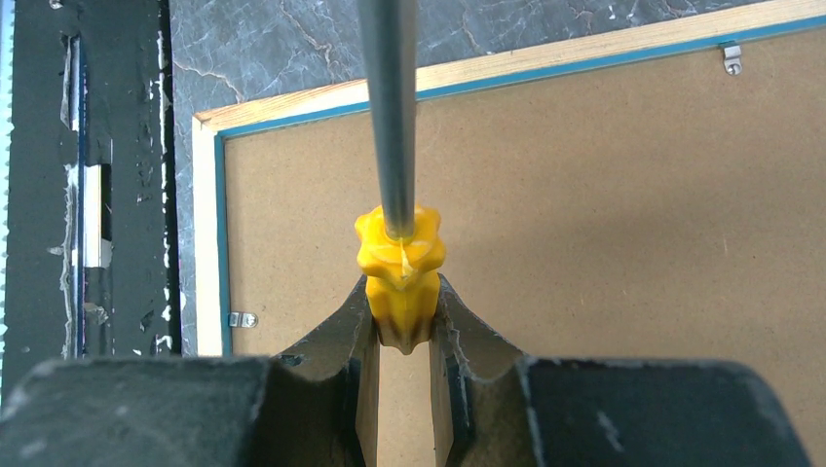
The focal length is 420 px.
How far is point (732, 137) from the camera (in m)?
0.217
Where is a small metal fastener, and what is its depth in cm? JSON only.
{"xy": [732, 63], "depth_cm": 22.3}
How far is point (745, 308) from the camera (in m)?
0.203
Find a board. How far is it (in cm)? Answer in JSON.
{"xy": [623, 180], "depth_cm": 22.1}
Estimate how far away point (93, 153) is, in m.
0.282
